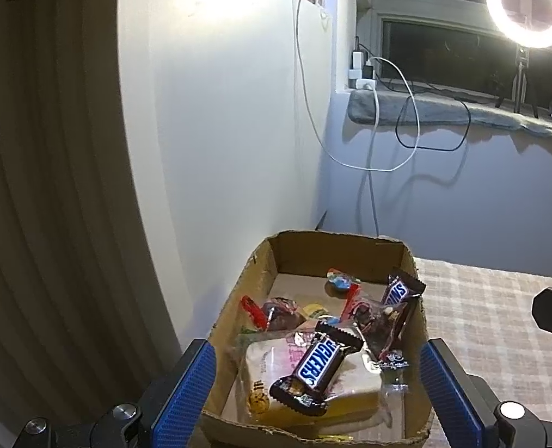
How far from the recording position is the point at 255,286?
359 mm

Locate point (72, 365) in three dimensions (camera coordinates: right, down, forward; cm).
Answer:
(-24.2, 15.3, 31.1)

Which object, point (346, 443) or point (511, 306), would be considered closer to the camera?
point (346, 443)

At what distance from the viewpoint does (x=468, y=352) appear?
0.288m

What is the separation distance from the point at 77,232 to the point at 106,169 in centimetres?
9.4

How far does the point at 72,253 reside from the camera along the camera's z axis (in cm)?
30.2

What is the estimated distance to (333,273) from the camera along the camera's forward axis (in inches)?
15.39

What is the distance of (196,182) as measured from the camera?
12.64 inches

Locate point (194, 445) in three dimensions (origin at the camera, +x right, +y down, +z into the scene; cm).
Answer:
(-7.1, 17.4, 22.1)

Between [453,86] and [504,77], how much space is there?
0.255 metres

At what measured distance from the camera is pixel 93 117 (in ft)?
0.695

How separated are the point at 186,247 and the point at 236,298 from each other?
69 millimetres

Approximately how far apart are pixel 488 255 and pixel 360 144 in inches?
18.42

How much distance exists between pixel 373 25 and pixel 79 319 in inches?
59.28

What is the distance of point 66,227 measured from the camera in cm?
28.8

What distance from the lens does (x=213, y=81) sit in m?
0.318

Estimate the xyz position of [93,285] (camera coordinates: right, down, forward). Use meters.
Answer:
(-0.194, 0.060, 0.314)

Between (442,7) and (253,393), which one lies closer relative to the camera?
(253,393)

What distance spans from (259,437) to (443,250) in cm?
81.2

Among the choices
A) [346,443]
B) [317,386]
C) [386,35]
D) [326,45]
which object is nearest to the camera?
[346,443]

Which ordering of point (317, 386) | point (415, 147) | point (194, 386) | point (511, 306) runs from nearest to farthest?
point (194, 386), point (317, 386), point (511, 306), point (415, 147)

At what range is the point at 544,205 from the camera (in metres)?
0.671

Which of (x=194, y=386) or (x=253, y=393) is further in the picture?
(x=253, y=393)
